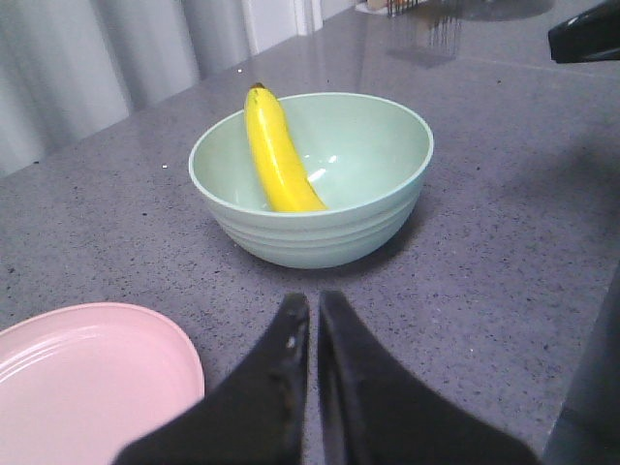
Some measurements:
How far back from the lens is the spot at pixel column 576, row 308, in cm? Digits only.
35.3
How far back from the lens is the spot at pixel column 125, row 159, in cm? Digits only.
56.9
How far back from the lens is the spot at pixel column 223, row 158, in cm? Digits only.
42.0
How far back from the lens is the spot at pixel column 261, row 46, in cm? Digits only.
85.7
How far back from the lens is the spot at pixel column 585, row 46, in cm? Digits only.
31.4
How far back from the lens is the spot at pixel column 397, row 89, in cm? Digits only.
68.7
